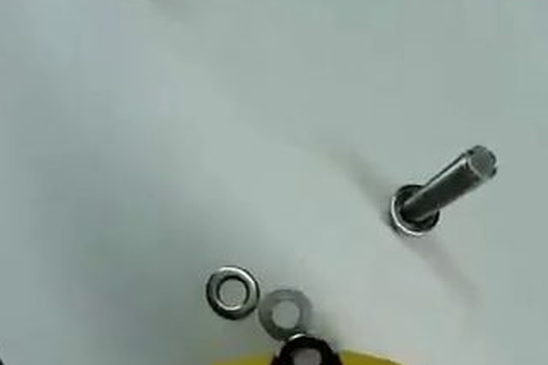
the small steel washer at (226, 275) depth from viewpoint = 13.1 cm
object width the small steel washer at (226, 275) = 2.0 cm
